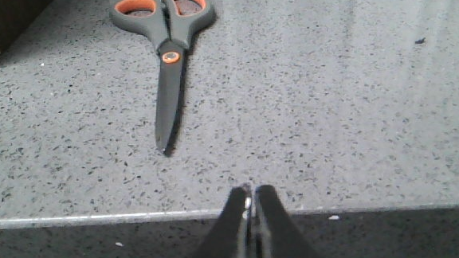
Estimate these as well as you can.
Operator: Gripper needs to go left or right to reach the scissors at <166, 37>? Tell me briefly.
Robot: From the hand's current position, the scissors at <166, 37> is to the left.
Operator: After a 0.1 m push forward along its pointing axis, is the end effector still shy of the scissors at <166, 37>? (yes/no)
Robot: Yes.
